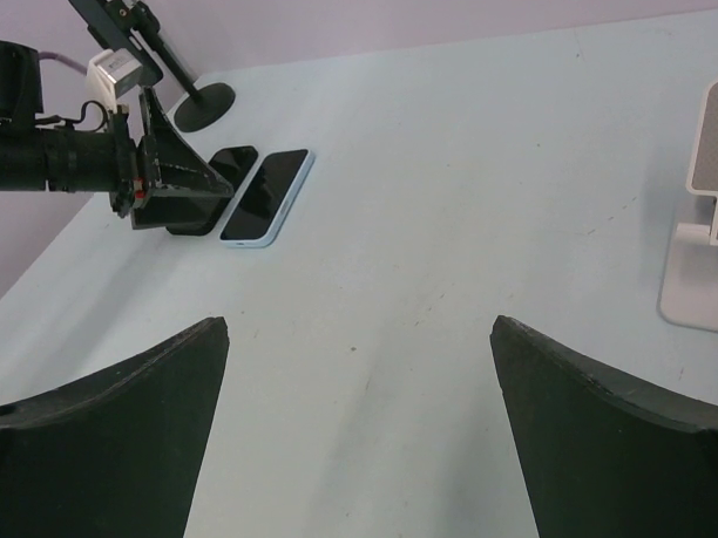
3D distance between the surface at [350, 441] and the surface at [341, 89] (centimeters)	49
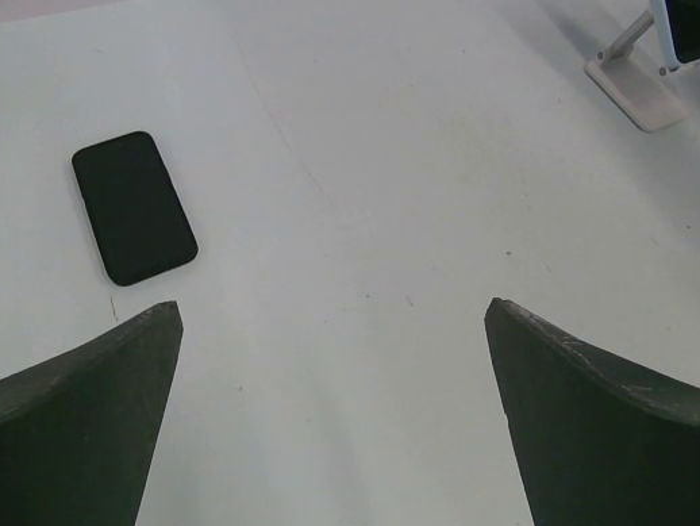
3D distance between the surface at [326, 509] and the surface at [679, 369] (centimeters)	30
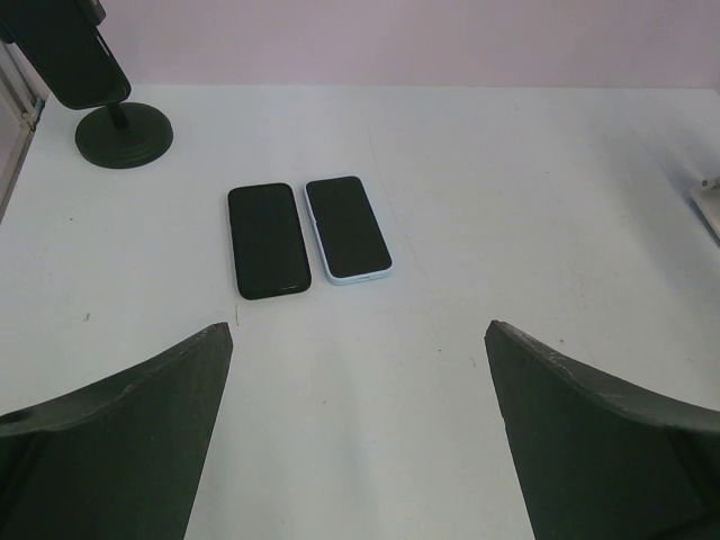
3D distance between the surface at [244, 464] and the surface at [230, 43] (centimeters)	52
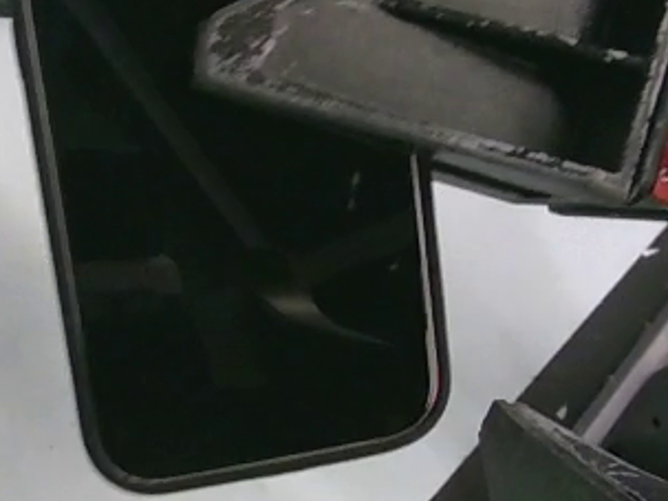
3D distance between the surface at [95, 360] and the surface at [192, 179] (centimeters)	4
